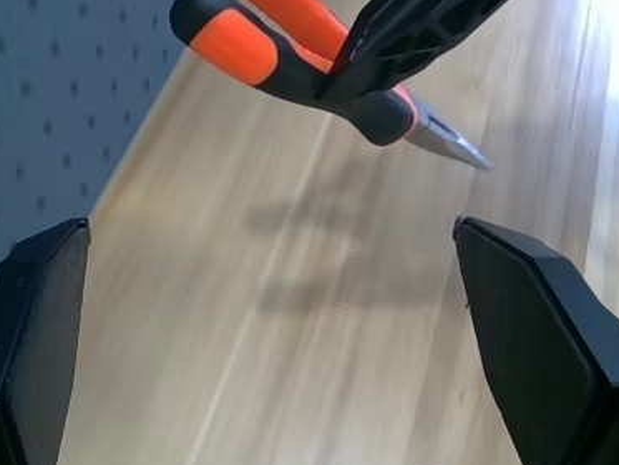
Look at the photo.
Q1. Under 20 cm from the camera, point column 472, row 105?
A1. no

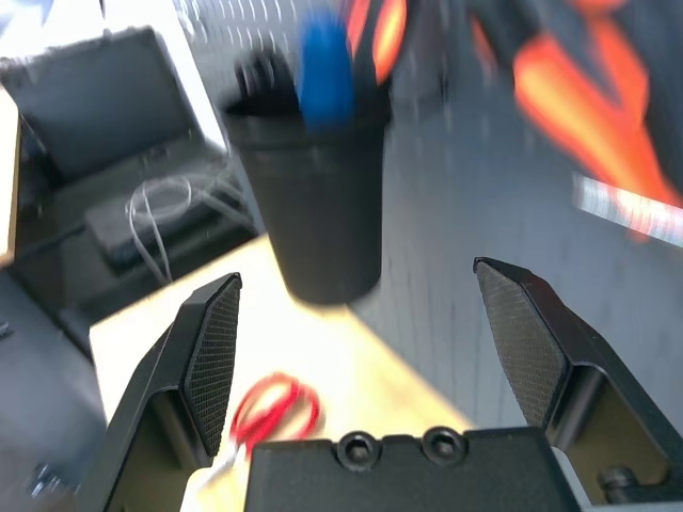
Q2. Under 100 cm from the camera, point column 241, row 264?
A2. yes

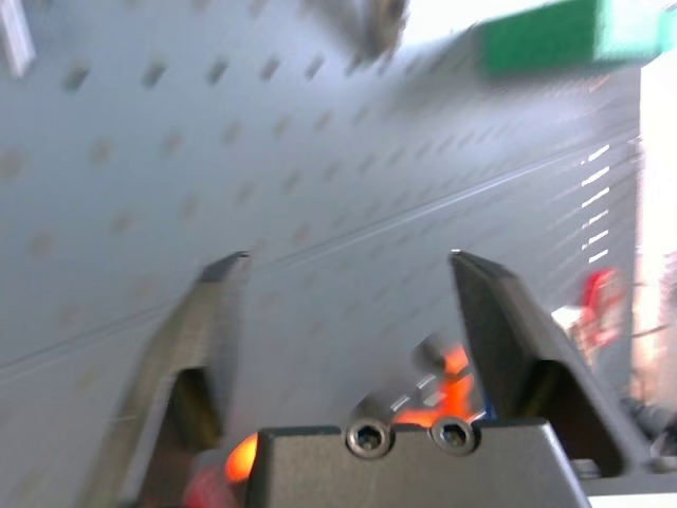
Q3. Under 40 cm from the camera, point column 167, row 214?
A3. yes

